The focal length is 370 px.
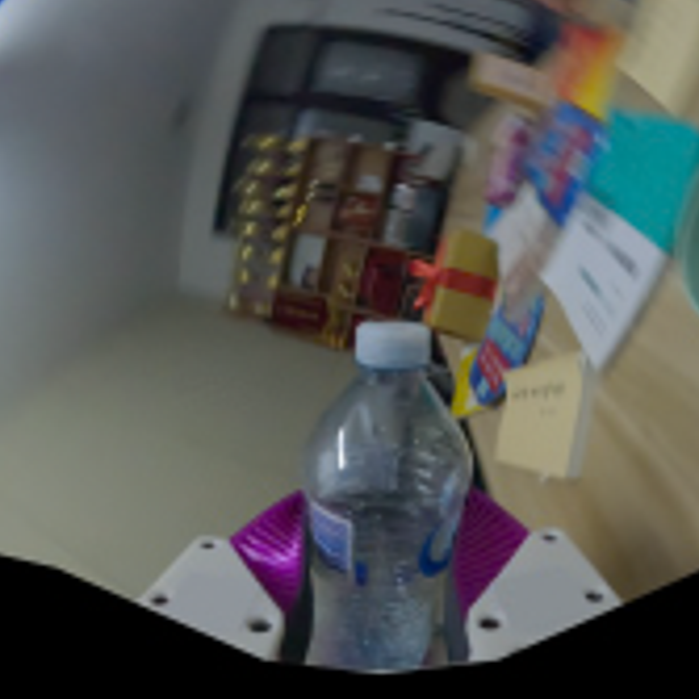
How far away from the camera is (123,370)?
90.10 inches

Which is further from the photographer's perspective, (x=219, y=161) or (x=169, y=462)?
(x=219, y=161)

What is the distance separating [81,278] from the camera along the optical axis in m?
2.173

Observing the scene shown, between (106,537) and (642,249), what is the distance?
1.924m

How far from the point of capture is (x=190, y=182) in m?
3.195

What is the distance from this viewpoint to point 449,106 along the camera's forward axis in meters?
2.247

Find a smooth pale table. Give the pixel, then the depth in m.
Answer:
(659,445), 0.200 m

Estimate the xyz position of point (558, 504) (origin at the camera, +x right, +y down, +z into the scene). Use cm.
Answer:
(22.0, 17.0, 32.0)

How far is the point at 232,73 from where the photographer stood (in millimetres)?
2724

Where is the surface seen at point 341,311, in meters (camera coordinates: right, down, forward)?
(-0.080, -0.342, 3.321)

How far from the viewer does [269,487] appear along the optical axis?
1785 mm

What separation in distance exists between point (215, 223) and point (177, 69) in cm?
167.8

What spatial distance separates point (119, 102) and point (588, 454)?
10.378 ft

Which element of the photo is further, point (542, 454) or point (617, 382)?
point (542, 454)

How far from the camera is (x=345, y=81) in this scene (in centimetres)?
272.4

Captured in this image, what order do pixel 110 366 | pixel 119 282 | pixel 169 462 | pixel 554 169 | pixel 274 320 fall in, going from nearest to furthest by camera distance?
pixel 554 169 < pixel 169 462 < pixel 110 366 < pixel 119 282 < pixel 274 320

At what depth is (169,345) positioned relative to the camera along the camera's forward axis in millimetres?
2745

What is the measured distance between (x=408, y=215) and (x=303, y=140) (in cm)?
115.6
